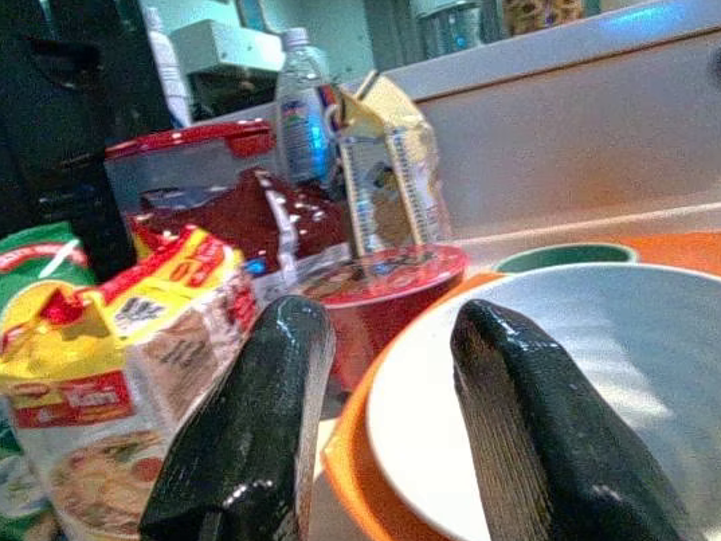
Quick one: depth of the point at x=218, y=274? Its depth is about 33.7 centimeters.
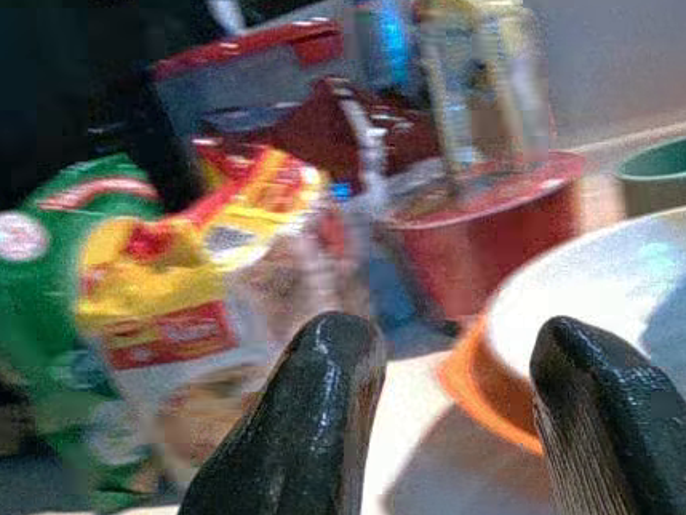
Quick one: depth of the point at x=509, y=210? Its depth is about 35.7 centimeters.
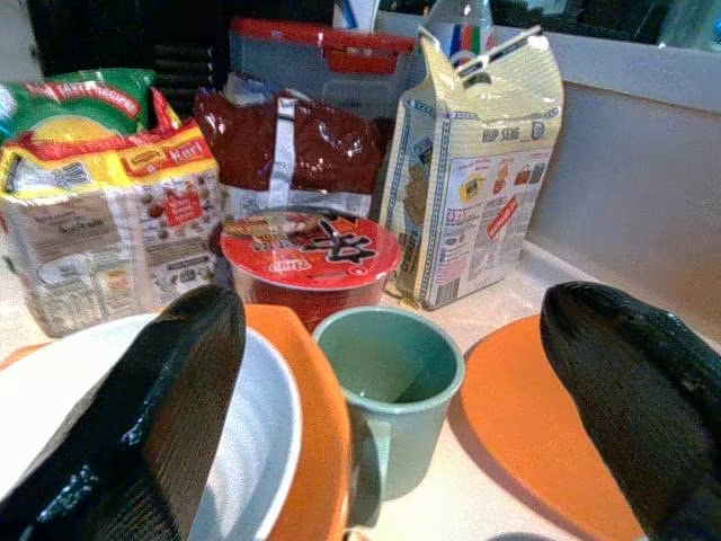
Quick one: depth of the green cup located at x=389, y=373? Its depth is about 29.7 centimeters.
